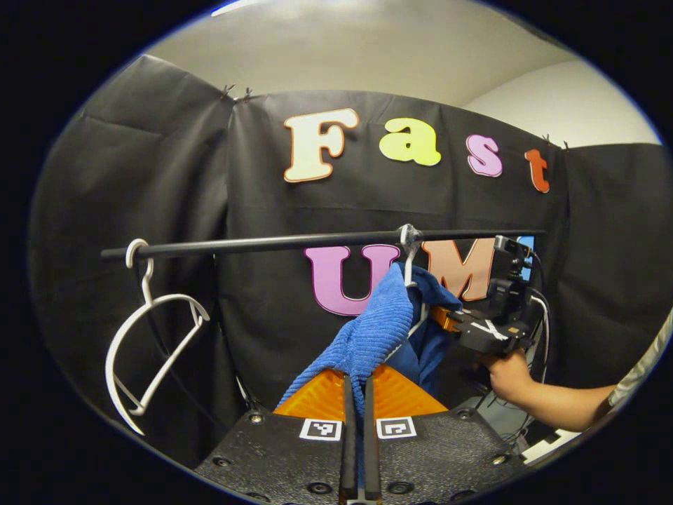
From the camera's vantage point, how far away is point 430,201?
70.7cm

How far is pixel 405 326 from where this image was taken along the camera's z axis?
0.13m

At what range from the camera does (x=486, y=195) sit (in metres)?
0.71

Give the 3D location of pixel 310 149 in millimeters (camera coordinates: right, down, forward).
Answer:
(-95, -392, 680)

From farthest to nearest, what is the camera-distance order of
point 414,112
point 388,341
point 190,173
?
point 414,112 > point 190,173 > point 388,341

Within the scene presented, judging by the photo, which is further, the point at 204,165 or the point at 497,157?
the point at 497,157

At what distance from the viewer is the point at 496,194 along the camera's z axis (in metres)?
0.72

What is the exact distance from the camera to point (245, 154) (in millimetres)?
685

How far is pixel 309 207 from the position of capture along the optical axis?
27.89 inches

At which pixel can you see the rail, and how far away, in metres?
[300,243], 0.253 metres

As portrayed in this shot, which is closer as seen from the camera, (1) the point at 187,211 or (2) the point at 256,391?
(1) the point at 187,211

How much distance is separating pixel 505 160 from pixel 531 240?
42.8 centimetres

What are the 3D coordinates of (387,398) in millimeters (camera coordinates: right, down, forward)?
(22, 78, 83)

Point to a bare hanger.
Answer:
(149, 351)

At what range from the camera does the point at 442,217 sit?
71.2 cm

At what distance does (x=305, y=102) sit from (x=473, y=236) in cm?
78.5

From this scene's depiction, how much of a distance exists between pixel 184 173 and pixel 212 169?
130mm

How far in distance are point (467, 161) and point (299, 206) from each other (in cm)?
67.1

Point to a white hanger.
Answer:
(409, 266)

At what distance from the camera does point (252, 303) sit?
0.72 metres
